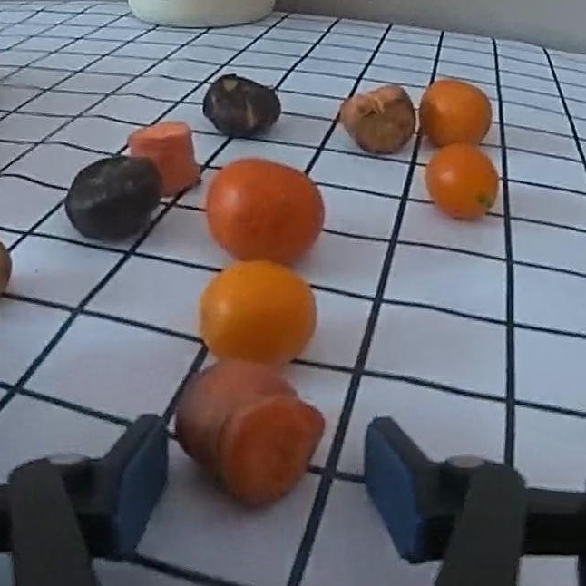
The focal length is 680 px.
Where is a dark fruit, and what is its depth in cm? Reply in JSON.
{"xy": [112, 200], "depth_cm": 24.6}
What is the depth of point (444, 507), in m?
0.095
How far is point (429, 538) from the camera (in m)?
0.095
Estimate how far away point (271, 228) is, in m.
0.229
